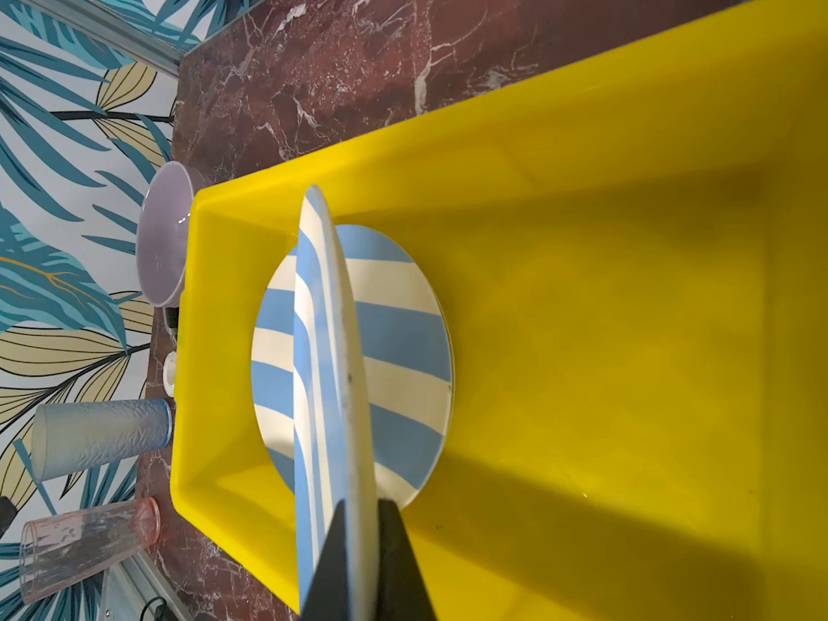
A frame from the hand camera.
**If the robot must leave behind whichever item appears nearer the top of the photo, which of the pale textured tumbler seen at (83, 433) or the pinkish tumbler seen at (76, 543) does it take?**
The pinkish tumbler

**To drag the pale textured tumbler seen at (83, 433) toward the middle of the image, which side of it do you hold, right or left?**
Right

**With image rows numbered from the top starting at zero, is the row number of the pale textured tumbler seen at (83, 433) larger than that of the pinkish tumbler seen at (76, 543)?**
No

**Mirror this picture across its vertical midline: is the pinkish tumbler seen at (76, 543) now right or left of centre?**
Right

